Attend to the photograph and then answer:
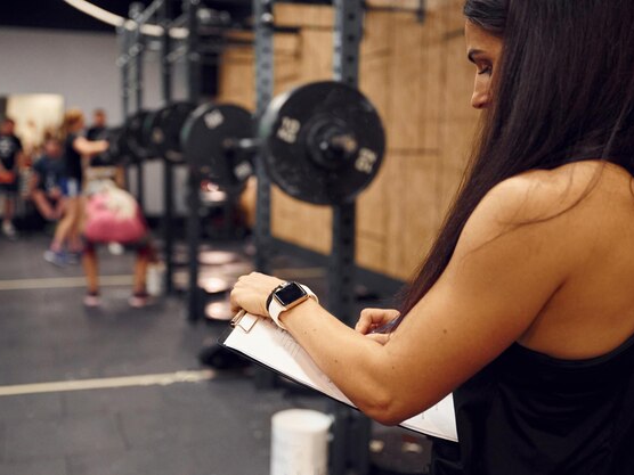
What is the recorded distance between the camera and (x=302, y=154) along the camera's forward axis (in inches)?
85.5

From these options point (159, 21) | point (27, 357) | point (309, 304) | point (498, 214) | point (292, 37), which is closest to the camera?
point (498, 214)

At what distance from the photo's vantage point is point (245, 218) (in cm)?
894

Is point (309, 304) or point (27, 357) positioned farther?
point (27, 357)

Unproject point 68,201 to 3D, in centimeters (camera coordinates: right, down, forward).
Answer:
(-237, -35, 675)

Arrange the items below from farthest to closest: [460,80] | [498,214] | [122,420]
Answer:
[460,80], [122,420], [498,214]

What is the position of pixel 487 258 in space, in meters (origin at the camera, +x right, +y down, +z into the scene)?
(0.17, 0.02, 0.71)

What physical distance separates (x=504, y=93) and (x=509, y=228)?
156 mm

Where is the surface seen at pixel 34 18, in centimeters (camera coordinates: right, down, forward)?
(-370, -287, 923)

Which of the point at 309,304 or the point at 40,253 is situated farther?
the point at 40,253

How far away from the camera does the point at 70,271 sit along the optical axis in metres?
6.36

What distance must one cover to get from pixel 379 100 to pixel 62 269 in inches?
130

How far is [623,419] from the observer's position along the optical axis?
801mm

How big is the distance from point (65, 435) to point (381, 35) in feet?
12.2

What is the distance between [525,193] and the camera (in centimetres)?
71

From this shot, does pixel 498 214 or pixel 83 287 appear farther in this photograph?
pixel 83 287

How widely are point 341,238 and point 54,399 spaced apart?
1.63 meters

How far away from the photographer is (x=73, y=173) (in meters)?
6.65

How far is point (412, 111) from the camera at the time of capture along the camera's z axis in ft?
16.3

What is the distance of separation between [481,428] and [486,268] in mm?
218

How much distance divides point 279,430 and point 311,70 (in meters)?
4.96

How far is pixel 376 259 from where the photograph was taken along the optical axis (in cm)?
558

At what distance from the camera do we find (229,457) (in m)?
2.57
